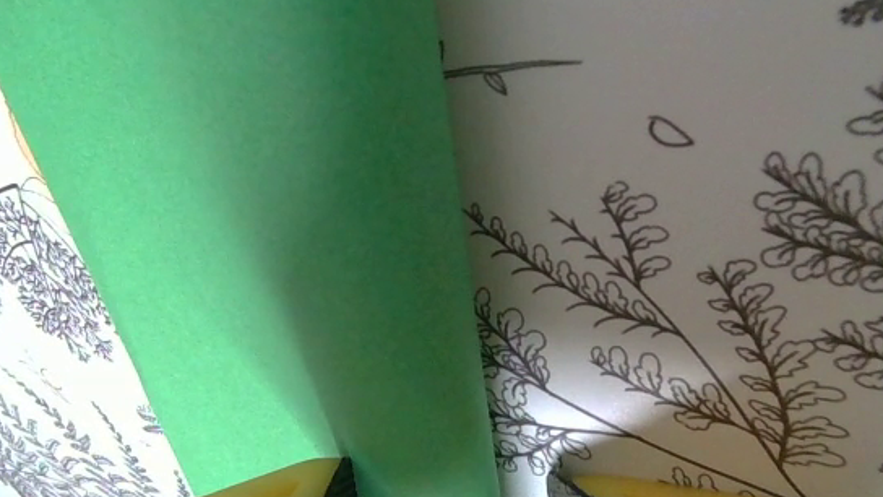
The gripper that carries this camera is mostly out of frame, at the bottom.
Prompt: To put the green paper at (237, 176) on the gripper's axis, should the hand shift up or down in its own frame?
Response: up

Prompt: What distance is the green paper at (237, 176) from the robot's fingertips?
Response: 2.2 inches

